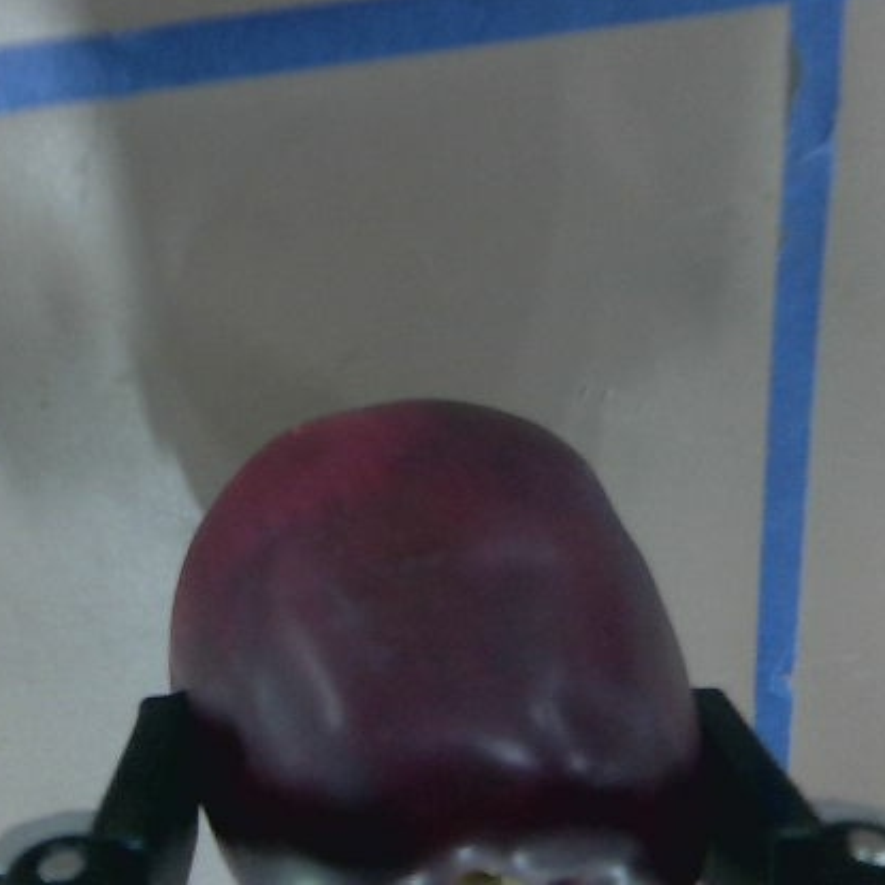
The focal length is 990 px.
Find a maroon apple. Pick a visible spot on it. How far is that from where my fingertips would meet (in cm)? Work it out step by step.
Where the fingertips would meet: pixel (430, 731), depth ≈ 16.0 cm
Maroon apple: pixel (429, 666), depth ≈ 12.4 cm
Forward = object depth − fingertip depth = 12.4 − 16.0 = -3.6 cm
Right of the fingertips ≈ -0.3 cm
Down from the fingertips ≈ -2.1 cm
Total distance = √(forward² + right² + down²) = √((-3.6)² + (-0.3)² + (-2.1)²) = 4.2 cm
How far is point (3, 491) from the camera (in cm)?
18.2
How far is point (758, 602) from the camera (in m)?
0.222
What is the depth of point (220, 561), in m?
0.144
